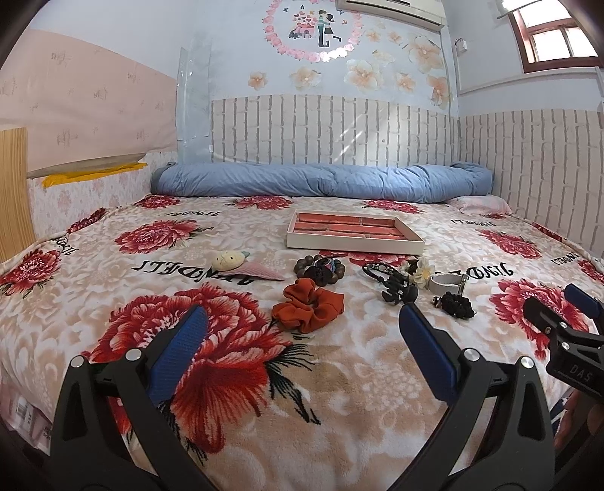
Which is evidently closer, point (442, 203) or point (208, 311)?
point (208, 311)

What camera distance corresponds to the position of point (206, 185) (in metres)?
1.112

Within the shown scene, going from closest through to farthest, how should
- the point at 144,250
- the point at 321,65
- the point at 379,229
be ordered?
the point at 144,250, the point at 379,229, the point at 321,65

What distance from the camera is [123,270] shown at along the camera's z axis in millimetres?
380

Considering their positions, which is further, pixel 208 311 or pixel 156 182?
pixel 156 182

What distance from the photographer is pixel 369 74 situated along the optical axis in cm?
127.4

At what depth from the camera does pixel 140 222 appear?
720 millimetres

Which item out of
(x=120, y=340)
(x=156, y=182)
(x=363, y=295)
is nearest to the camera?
(x=120, y=340)

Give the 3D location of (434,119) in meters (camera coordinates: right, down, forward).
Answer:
(0.988, -0.906, 1.365)

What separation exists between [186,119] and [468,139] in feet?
6.736

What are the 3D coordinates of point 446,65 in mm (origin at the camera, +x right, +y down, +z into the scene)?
(1146, -1382, 1177)

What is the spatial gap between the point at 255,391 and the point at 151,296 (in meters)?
0.241

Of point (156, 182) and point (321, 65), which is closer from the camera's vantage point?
point (156, 182)

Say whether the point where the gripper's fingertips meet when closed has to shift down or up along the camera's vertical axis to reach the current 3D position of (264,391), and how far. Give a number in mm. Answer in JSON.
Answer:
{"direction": "down", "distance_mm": 105}

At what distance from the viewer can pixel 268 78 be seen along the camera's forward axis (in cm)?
129.5

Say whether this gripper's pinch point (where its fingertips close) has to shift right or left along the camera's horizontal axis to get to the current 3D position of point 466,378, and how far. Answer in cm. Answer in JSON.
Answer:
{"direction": "right", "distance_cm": 5.3}

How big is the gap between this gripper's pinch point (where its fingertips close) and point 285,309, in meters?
0.156

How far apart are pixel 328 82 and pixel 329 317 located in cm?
156.3

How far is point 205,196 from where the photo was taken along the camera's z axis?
1.134 metres

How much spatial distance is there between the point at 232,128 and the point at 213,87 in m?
0.365

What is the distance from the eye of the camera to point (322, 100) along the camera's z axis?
4.453 ft

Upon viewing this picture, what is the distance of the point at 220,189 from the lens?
1114 millimetres

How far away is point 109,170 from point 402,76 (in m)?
1.892

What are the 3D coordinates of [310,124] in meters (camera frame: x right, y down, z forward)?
(0.057, -0.772, 1.418)

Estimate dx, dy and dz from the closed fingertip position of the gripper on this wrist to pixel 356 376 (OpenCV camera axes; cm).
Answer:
(5.5, 10.0, 6.8)

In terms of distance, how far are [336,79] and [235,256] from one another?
58.33 inches

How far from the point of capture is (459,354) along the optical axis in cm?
6.4
